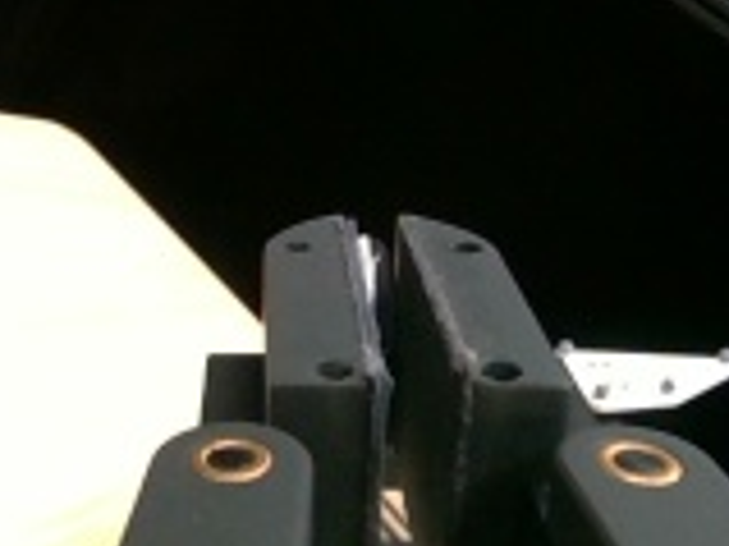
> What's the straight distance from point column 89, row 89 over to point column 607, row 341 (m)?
That's roughly 0.98 m.
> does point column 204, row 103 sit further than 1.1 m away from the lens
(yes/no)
Yes
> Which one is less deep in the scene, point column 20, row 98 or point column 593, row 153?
Going with point column 593, row 153.
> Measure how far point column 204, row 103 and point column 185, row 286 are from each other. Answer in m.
roughly 1.08 m
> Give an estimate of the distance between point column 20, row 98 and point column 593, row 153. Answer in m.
Around 0.97 m, point to point.
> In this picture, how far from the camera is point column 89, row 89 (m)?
1.72 m or so.
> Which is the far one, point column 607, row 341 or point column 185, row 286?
My answer is point column 607, row 341.
